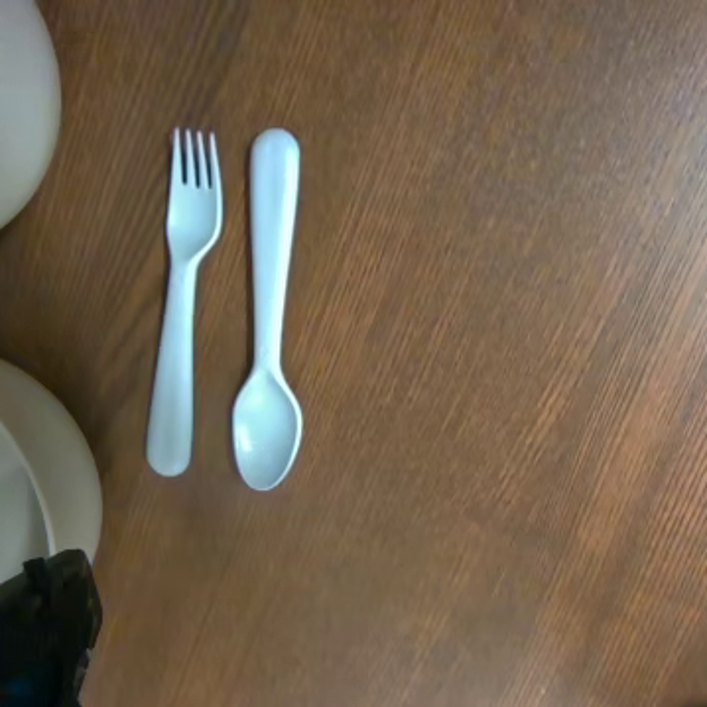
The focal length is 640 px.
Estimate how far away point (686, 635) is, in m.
0.29
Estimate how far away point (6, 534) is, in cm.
33.2
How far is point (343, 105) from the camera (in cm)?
27.7
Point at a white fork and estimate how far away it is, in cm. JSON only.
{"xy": [184, 296], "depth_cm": 29.2}
